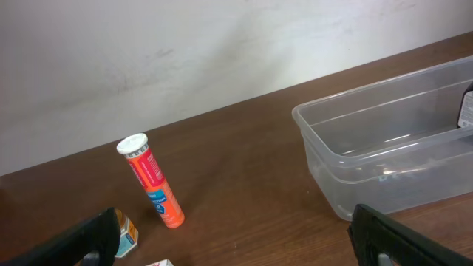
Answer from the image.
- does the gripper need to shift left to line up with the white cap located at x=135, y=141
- Yes
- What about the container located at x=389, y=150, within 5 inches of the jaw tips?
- No
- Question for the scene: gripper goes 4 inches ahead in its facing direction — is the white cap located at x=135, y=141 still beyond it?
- Yes
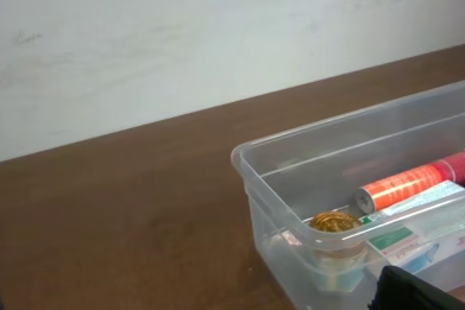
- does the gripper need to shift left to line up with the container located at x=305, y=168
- No
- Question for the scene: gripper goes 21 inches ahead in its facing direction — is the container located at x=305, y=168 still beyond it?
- No
